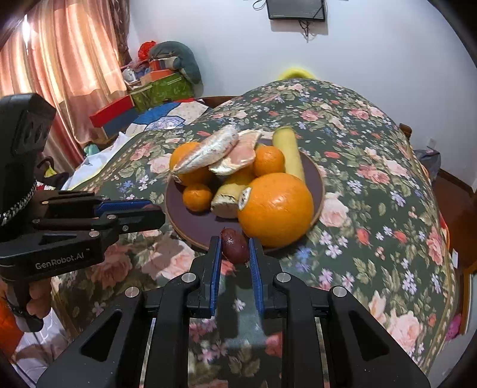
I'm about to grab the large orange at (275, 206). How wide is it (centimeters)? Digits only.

6.2

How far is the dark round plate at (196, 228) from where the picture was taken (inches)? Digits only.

7.6

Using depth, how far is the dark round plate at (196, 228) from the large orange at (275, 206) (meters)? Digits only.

0.095

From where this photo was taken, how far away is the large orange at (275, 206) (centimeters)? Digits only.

13.4

